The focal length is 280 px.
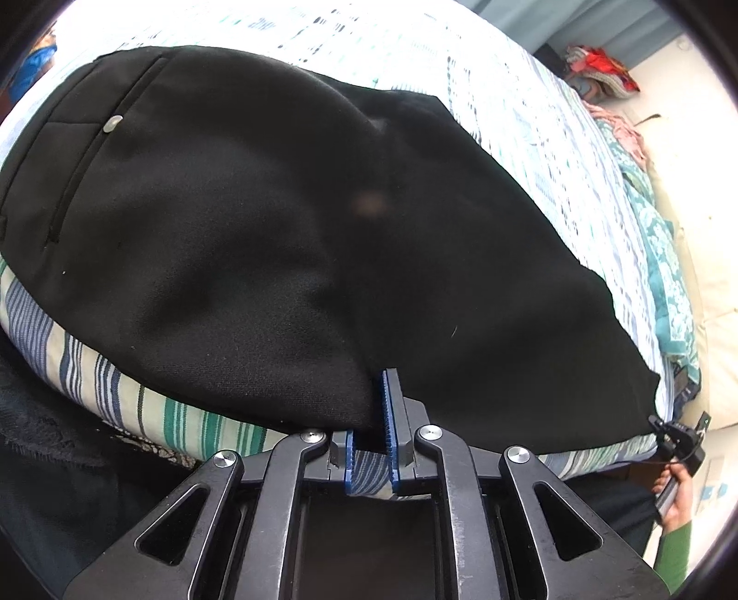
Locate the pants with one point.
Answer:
[276, 221]

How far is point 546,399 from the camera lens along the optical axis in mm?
180

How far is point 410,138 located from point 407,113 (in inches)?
0.95

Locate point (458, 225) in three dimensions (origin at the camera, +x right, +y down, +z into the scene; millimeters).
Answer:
(64, -54, 181)

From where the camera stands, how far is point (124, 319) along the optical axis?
7.6 centimetres

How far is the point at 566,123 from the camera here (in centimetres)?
59.1

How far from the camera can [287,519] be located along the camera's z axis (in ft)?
0.147

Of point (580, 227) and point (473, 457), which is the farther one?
point (580, 227)

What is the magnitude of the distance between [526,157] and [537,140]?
4.80 inches

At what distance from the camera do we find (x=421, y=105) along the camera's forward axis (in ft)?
0.603

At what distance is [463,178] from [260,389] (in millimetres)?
201

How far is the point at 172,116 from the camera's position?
9.6 centimetres

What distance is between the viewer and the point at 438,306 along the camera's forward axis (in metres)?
0.161

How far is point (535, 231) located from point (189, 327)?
0.254 meters

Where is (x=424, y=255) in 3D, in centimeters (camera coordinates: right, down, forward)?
(3.5, -2.9, 16.3)

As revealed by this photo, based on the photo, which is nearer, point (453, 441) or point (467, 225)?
point (453, 441)

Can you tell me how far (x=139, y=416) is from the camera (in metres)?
0.096

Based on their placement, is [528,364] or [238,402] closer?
[238,402]
